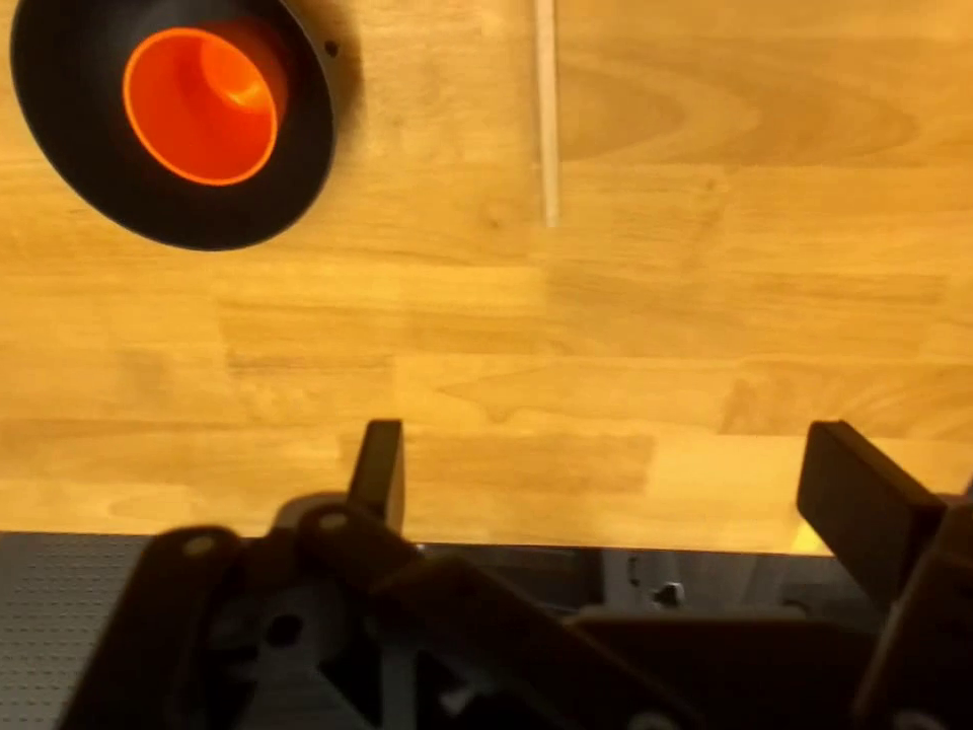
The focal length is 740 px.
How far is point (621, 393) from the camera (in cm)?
59.4
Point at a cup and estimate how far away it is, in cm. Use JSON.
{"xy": [201, 106], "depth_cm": 45.4}
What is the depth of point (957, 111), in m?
0.453
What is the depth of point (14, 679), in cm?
115.0
